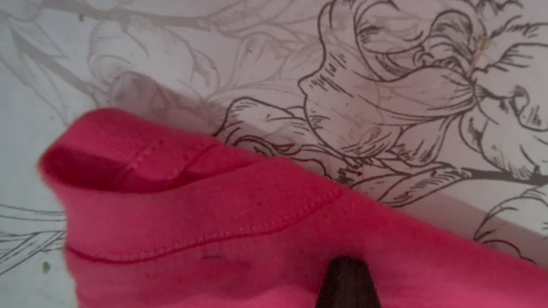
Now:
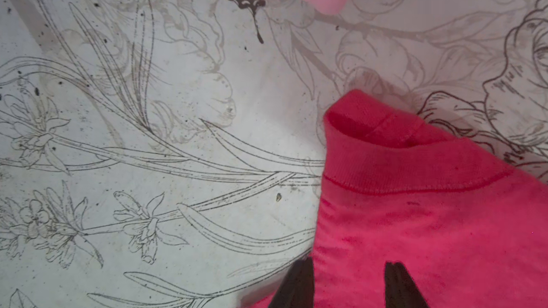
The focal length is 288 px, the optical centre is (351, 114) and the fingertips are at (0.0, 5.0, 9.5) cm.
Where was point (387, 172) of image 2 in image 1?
[154, 226]
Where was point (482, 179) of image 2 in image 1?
[299, 212]
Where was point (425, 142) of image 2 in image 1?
[210, 174]
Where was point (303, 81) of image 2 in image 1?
[46, 100]
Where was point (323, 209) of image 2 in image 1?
[80, 289]
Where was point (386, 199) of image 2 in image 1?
[163, 262]
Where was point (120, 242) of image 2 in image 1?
out of view
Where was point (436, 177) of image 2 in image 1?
[232, 220]
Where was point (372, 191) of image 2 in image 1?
[137, 256]
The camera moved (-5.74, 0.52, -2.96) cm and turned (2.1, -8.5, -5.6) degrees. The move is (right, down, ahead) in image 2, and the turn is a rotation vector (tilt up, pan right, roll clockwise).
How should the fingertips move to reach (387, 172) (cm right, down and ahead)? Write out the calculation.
Match in image 1: (154, 226)
Lens distortion: small
Corrected for the turn = (154, 226) rotated by (-2.1, 8.5, 5.6) degrees = (200, 212)
Shift in x = 200 - 387 = -187 px
Pixels from centre = 200 - 351 = -151 px
Depth = (focal length × move right - pixels from centre × move ahead) / shift = (288 × (-5.74) - (-151) × (-2.96)) / (-187) = (-1653.12 - 446.96) / (-187) = -2100.08 / (-187) = 11.2 cm
Right of the camera ≈ 1.4 cm
Down from the camera ≈ 2.1 cm
Offset = (right, down, depth) - fingertips = (1.4, 2.1, 11.2) - (0.0, 5.0, 9.5) = (1.4, -2.9, 1.7) cm
Between the fingers? no
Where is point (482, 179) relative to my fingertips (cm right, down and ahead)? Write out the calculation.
Match in image 1: (299, 212)
Lens distortion: small
Corrected for the turn = (299, 212) rotated by (-2.1, 8.5, 5.6) degrees = (332, 219)
Shift in x = 332 - 482 = -150 px
Pixels from centre = 332 - 351 = -19 px
Depth = (focal length × move right - pixels from centre × move ahead) / shift = (288 × (-5.74) - (-19) × (-2.96)) / (-150) = (-1653.12 - 56.24) / (-150) = -1709.36 / (-150) = 11.4 cm
Right of the camera ≈ 5.2 cm
Down from the camera ≈ 2.4 cm
Offset = (right, down, depth) - fingertips = (5.2, 2.4, 11.4) - (0.0, 5.0, 9.5) = (5.2, -2.6, 1.9) cm
Between the fingers? no
